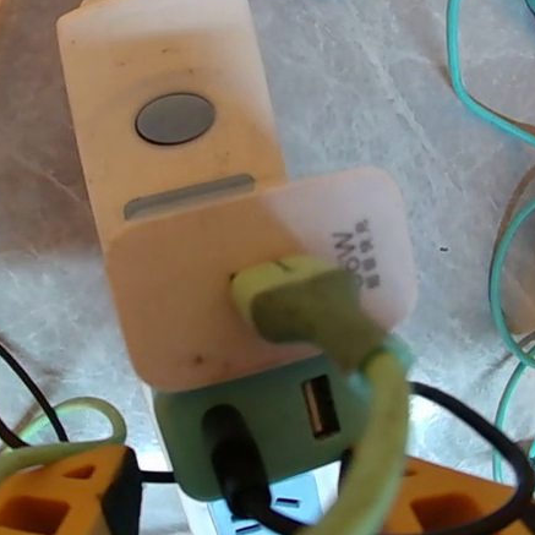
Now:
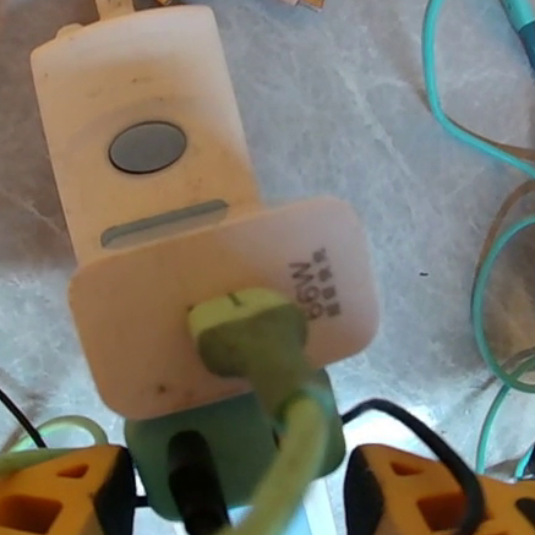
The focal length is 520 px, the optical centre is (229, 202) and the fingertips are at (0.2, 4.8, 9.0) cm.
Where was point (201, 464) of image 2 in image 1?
[242, 438]
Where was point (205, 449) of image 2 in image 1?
[242, 424]
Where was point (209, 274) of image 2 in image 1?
[252, 242]
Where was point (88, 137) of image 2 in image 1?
[115, 107]
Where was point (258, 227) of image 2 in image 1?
[302, 194]
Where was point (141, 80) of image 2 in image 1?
[170, 50]
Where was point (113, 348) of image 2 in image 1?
[150, 315]
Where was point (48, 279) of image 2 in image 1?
[66, 250]
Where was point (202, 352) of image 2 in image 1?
[255, 316]
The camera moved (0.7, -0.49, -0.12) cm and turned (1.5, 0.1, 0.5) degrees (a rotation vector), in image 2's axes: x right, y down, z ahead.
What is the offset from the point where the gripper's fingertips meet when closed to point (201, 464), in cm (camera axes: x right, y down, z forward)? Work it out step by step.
In image 1: (242, 438)
Lens distortion: too large to triangulate
Depth: about 8.8 cm
Right of the camera: about -0.5 cm
Down from the camera: about 4.9 cm
Offset = (right, down, depth) - fingertips = (-0.5, 4.9, 8.8) - (0.2, 4.8, 9.0) = (-0.7, 0.1, -0.2) cm
Is that point where the fingertips would close? yes
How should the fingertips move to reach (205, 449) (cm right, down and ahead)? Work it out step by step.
In image 1: (242, 424)
Lens distortion: too large to triangulate
Depth: about 9.1 cm
Right of the camera: about -0.5 cm
Down from the camera: about 4.8 cm
Offset = (right, down, depth) - fingertips = (-0.5, 4.8, 9.1) - (0.2, 4.8, 9.0) = (-0.7, 0.0, 0.1) cm
Is that point where the fingertips would close? yes
